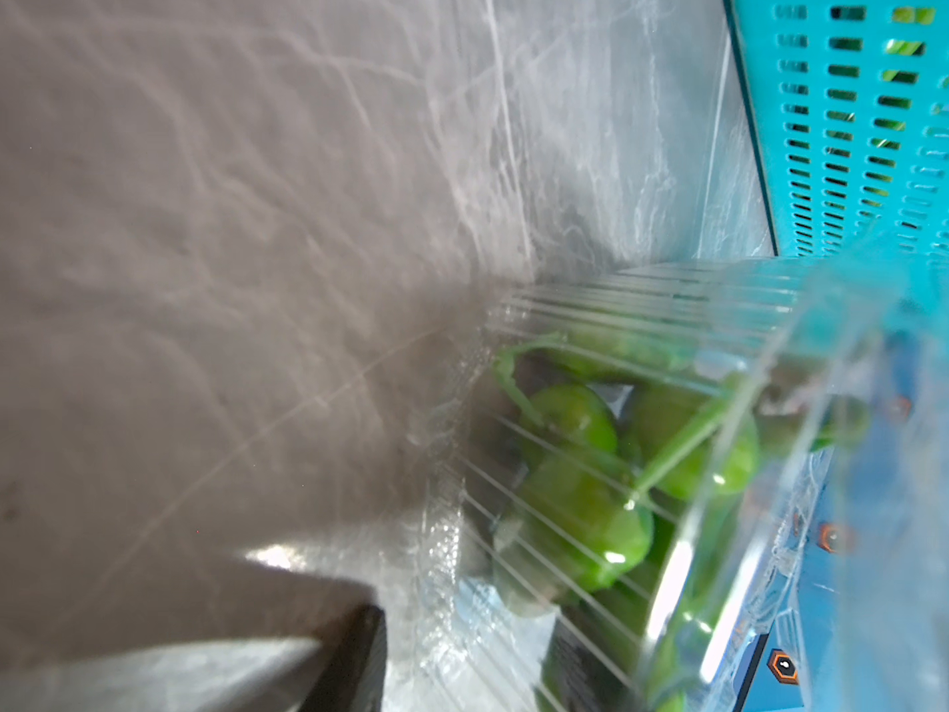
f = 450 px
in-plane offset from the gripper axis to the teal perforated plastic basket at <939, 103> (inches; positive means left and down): [-5, -4]
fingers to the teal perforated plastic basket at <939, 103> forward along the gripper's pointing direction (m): 0.08
